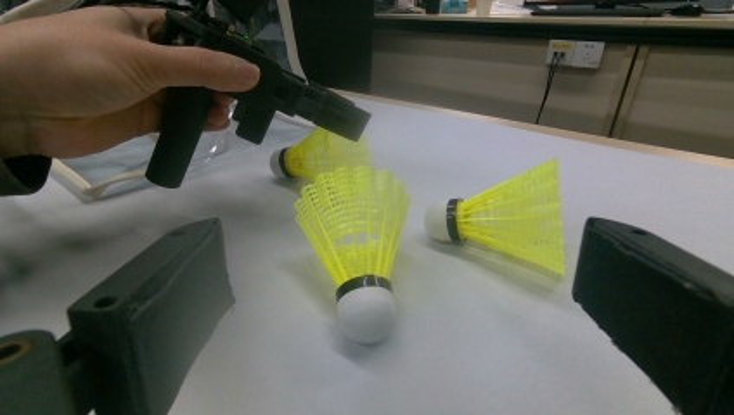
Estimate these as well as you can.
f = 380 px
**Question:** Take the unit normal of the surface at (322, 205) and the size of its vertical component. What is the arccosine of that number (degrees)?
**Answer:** Approx. 66 degrees.

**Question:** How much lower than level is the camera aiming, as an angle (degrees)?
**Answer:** Approx. 30 degrees.

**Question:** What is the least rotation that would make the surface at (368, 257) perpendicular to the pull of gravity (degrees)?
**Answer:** Approx. 19 degrees.

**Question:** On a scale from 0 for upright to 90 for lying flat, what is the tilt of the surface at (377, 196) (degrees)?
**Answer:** Approx. 45 degrees.

